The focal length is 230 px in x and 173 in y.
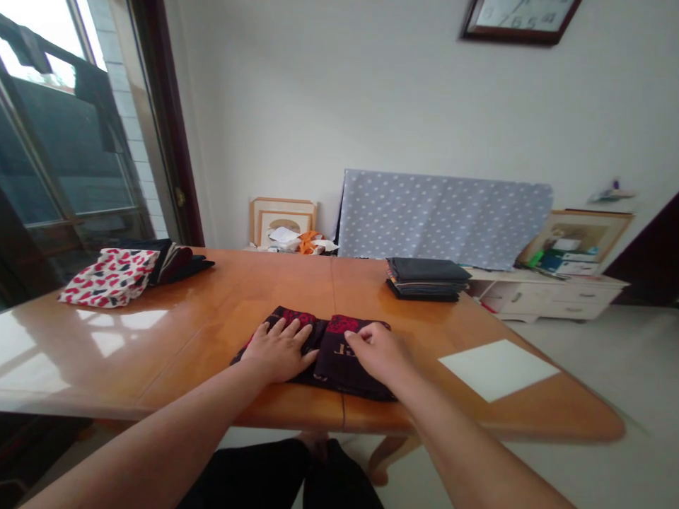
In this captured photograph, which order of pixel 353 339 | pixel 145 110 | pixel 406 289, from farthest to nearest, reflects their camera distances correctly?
pixel 145 110
pixel 406 289
pixel 353 339

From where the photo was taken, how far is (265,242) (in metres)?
1.70

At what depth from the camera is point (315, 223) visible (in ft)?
5.50

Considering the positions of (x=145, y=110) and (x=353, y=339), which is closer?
(x=353, y=339)

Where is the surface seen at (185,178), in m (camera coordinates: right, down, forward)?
(-0.906, -0.598, 1.267)

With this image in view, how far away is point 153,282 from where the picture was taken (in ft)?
1.94

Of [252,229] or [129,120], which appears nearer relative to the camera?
[129,120]

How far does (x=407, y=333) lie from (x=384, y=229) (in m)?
1.14

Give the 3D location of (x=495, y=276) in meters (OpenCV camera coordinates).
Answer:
(1.056, 0.201, 1.655)

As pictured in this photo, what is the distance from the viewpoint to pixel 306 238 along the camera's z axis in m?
1.53

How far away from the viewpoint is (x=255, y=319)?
51.7 cm

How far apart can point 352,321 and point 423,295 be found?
0.30m

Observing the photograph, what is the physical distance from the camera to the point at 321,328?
477 mm

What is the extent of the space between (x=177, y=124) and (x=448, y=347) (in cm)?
170.4

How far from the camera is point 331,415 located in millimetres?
315

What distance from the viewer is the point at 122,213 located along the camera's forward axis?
5.281 feet

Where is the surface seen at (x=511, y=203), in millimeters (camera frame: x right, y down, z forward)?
(1086, -425, 1581)

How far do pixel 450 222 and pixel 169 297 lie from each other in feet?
5.36

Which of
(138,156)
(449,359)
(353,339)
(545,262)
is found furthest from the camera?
(545,262)

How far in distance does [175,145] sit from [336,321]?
4.818 feet

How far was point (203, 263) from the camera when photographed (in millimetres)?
754

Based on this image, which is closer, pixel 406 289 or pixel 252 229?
pixel 406 289

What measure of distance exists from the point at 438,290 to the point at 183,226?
5.039ft
